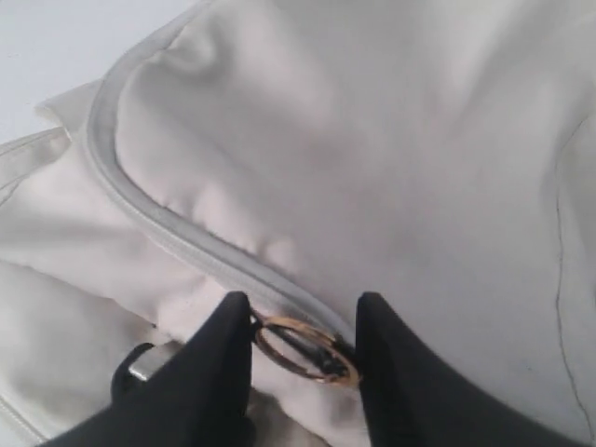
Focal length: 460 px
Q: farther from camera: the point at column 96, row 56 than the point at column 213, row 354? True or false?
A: True.
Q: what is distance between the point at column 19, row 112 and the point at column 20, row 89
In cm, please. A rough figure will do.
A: 3
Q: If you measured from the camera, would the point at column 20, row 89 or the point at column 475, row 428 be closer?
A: point at column 475, row 428
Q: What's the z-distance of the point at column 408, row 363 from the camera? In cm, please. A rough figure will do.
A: 8
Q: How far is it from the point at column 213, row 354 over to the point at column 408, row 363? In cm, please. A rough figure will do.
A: 4
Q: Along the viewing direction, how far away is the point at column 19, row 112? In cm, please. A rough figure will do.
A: 39
